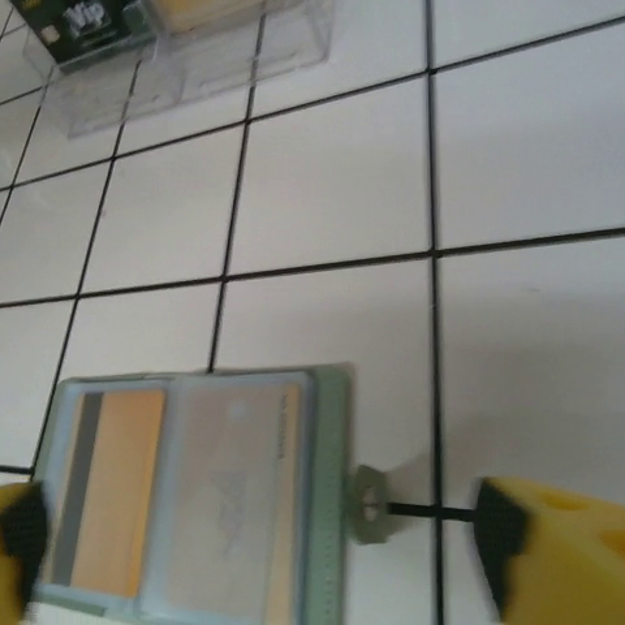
If a robot used the tan credit card at 112,495's position as its estimate of where the pale card at 229,500 is, which way would that estimate be off in the image, right or left?
left
Suppose something hits the tan credit card at 112,495 on the side next to the pale card at 229,500. Does the tan credit card at 112,495 move right or left in the image?
left
